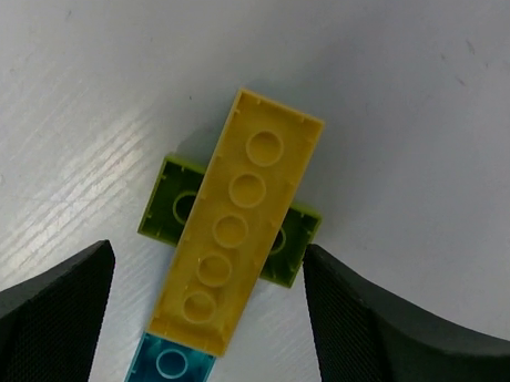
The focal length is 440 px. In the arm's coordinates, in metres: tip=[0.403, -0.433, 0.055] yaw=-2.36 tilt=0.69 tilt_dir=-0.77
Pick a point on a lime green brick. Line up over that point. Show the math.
Lime green brick: pixel (166, 203)
Where the gripper would land: (206, 250)
Error right in the image ≈ -0.016 m
Error up in the image ≈ 0.014 m
Image right, in the arm's axes = (cos(yaw), sin(yaw)) = (cos(-2.36), sin(-2.36)) = (-0.710, -0.704)
Image up, in the arm's axes = (-sin(yaw), cos(yaw)) = (0.704, -0.710)
Move = error right × image right + error up × image up = -0.016 × (-0.710, -0.704) + 0.014 × (0.704, -0.710) = (0.021, 0.001) m
New position = tip + move = (0.403, -0.433) + (0.021, 0.001) = (0.424, -0.432) m
Distance to move = √(0.021² + 0.001²) = 0.021 m
Lined up before the move (within 0.02 m)? 0.021 ≥ 0.02, so no
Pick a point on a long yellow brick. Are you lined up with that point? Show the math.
Long yellow brick: pixel (235, 222)
Where the gripper would land: (206, 250)
Error right in the image ≈ 0.010 m
Error up in the image ≈ 0.013 m
Image right, in the arm's axes = (cos(yaw), sin(yaw)) = (cos(-2.36), sin(-2.36)) = (-0.710, -0.704)
Image up, in the arm's axes = (-sin(yaw), cos(yaw)) = (0.704, -0.710)
Move = error right × image right + error up × image up = 0.010 × (-0.710, -0.704) + 0.013 × (0.704, -0.710) = (0.002, -0.016) m
New position = tip + move = (0.403, -0.433) + (0.002, -0.016) = (0.405, -0.449) m
Distance to move = √(0.002² + (-0.016)²) = 0.016 m
Lined up (within 0.02 m)? 0.016 < 0.02, so yes
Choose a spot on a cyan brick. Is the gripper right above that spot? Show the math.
Cyan brick: pixel (166, 368)
Where the gripper would land: (206, 250)
Error right in the image ≈ -0.015 m
Error up in the image ≈ -0.051 m
Image right, in the arm's axes = (cos(yaw), sin(yaw)) = (cos(-2.36), sin(-2.36)) = (-0.710, -0.704)
Image up, in the arm's axes = (-sin(yaw), cos(yaw)) = (0.704, -0.710)
Move = error right × image right + error up × image up = -0.015 × (-0.710, -0.704) + (-0.051) × (0.704, -0.710) = (-0.025, 0.047) m
New position = tip + move = (0.403, -0.433) + (-0.025, 0.047) = (0.378, -0.386) m
Distance to move = √((-0.025)² + 0.047²) = 0.053 m
Lined up (within 0.02 m)? 0.053 ≥ 0.02, so no
